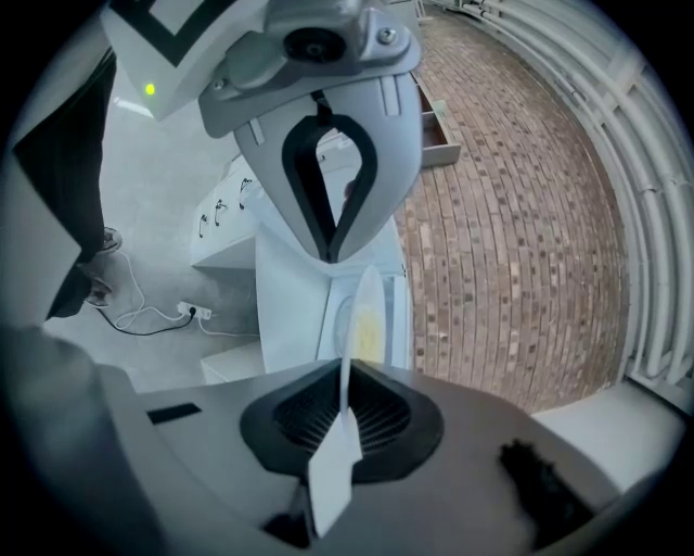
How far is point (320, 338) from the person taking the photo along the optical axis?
1.514ft

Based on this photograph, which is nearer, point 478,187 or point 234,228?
point 234,228

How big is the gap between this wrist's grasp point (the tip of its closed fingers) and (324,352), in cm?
35.5

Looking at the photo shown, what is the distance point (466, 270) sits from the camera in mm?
628

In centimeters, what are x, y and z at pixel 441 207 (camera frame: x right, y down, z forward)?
(44.0, -32.5, 67.1)

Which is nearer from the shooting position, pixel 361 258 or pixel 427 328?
pixel 361 258

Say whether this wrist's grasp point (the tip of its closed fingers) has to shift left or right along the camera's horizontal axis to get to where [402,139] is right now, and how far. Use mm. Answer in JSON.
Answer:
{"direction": "right", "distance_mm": 29}

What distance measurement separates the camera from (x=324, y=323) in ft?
1.53

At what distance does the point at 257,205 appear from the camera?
0.838 ft

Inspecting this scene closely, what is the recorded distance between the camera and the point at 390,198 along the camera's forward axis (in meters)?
0.07

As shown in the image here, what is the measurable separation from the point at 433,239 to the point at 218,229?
890 mm

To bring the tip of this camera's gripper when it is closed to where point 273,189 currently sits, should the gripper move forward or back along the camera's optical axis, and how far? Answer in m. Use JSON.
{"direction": "back", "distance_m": 0.029}

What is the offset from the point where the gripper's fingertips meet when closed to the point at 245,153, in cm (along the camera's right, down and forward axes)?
(-4.6, -11.7, -4.2)

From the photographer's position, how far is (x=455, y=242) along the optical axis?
648mm

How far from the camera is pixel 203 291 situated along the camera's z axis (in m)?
0.71

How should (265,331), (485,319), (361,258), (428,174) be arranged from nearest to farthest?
(265,331) → (361,258) → (485,319) → (428,174)

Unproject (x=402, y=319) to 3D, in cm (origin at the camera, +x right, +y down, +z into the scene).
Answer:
(13.7, 10.5, 38.7)

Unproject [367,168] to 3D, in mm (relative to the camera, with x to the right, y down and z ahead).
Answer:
(9, -49, 66)

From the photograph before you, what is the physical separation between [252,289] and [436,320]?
1088 millimetres

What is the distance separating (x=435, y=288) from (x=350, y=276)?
428mm

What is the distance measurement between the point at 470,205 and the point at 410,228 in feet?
1.00

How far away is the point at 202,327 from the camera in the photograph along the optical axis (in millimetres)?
680

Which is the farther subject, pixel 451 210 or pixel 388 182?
pixel 451 210

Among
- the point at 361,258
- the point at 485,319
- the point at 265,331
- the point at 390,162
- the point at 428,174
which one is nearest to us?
the point at 390,162

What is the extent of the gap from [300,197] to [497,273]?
32.97 inches

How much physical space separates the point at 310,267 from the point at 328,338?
0.20 m

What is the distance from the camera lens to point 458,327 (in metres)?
0.64
